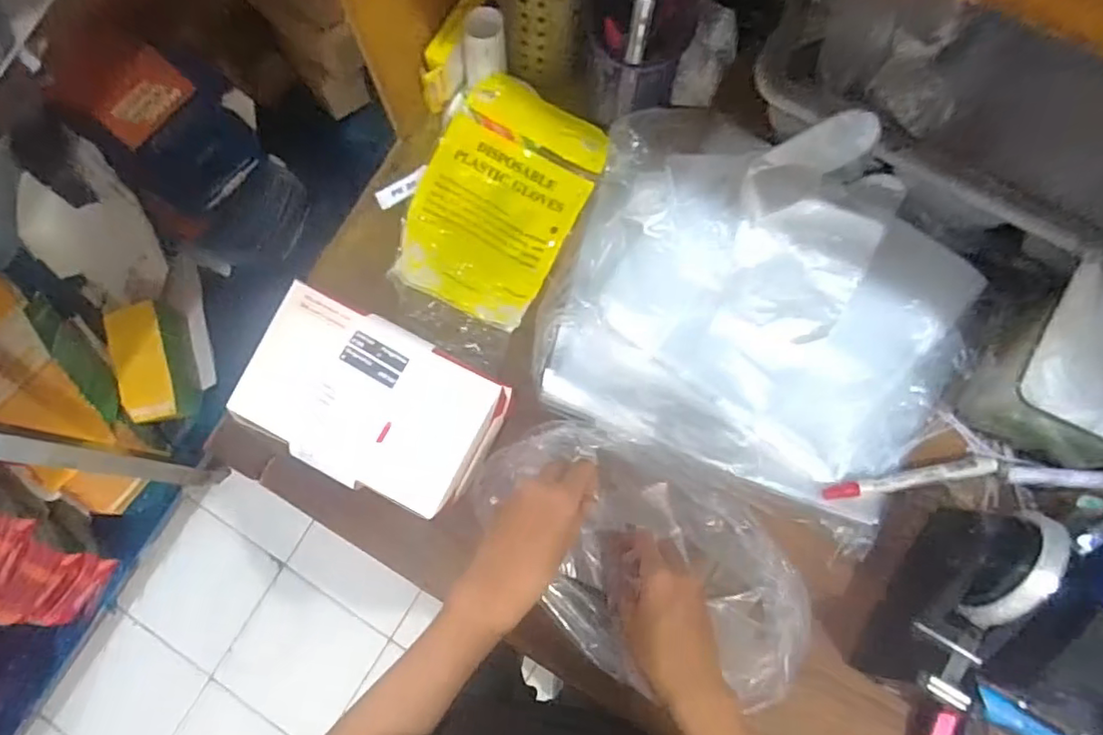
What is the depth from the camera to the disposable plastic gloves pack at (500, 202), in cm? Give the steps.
Opposite edges: (547, 100), (443, 303)
Actual size across the view ≈ 21.3 cm
Size in pixels = √((547 - 443)² + (303 - 100)²) = 228 px
Focal length ≈ 600 px
Distance from the camera = focal length · actual size / size in pixels = 600 · 21.3 / 228 = 56.1 cm
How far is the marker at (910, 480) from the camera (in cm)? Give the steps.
Opposite edges: (820, 494), (1000, 462)
Actual size across the view ≈ 15.7 cm
Size in pixels = √((1000 - 820)² + (494 - 462)²) = 183 px
Distance from the camera = focal length · actual size / size in pixels = 600 · 15.7 / 183 = 51.5 cm
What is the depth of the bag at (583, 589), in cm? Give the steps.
Opposite edges: (522, 435), (783, 697)
Actual size across the view ≈ 30.1 cm
Size in pixels = √((783 - 522)² + (697 - 435)²) = 370 px
Distance from the camera = focal length · actual size / size in pixels = 600 · 30.1 / 370 = 48.8 cm
